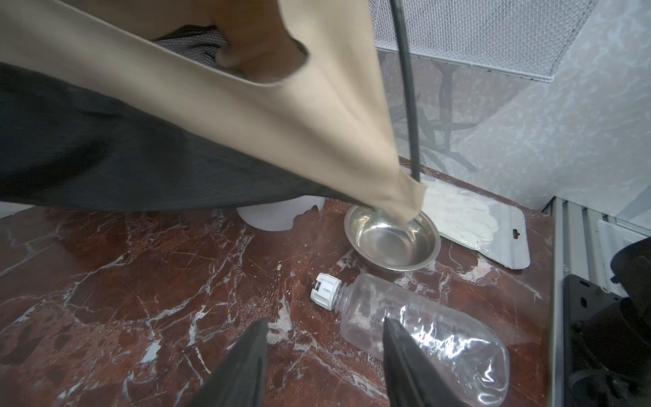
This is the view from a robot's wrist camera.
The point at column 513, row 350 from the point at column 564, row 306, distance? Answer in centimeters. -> Estimated: 11.0 centimeters.
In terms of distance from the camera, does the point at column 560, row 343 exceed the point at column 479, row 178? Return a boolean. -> false
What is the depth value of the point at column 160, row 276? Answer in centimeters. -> Estimated at 30.5 centimeters.
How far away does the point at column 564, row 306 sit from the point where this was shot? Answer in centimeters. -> That's 29.8 centimeters.
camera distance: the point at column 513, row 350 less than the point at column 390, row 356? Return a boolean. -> false
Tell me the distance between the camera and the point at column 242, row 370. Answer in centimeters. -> It's 6.9 centimeters away.
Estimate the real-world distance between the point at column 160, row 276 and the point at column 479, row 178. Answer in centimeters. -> The distance is about 65.6 centimeters.
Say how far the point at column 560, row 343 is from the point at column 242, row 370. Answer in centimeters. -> I'd say 37.5 centimeters.
